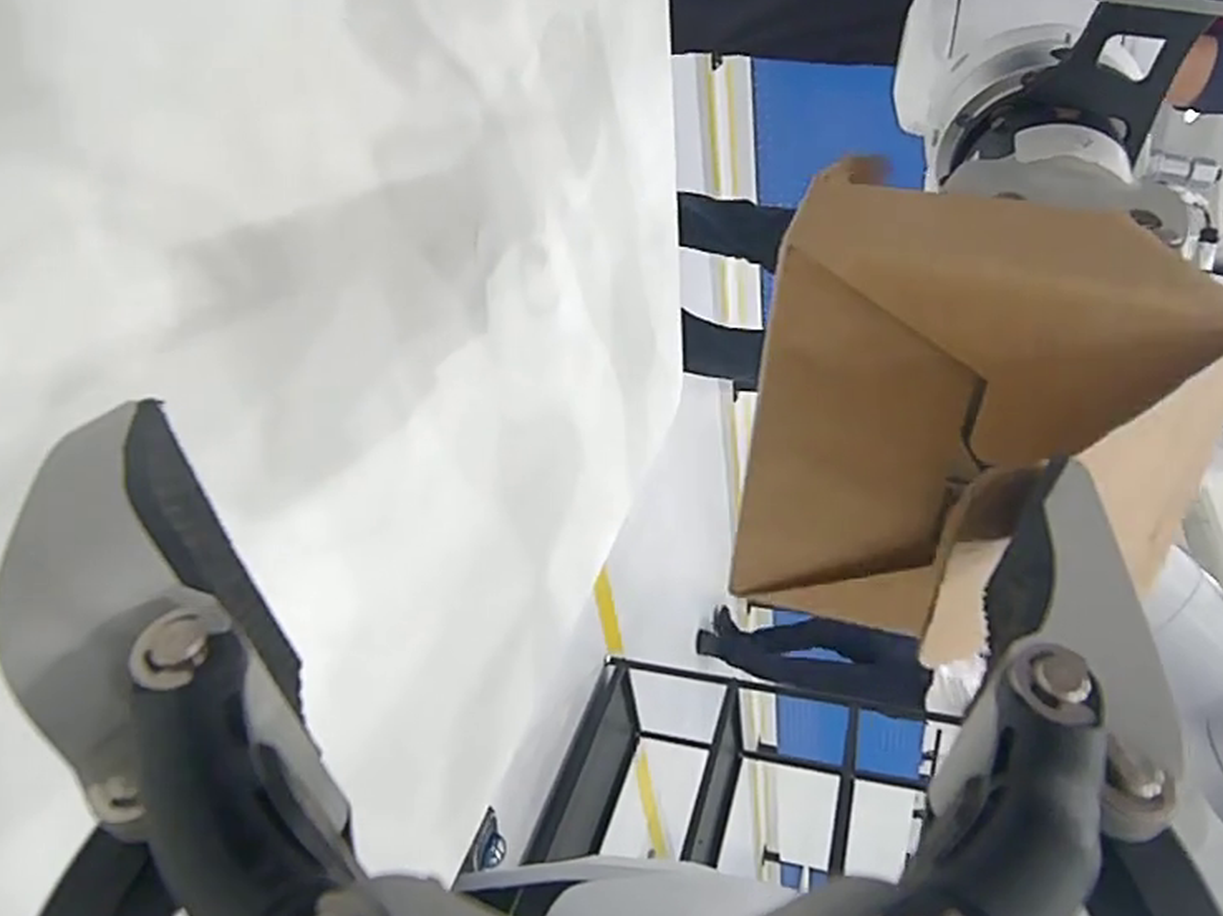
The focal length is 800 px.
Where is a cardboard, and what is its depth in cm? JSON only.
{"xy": [945, 342], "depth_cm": 14.6}
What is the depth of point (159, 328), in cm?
21.2
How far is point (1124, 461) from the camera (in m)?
0.139
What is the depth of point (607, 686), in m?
2.365
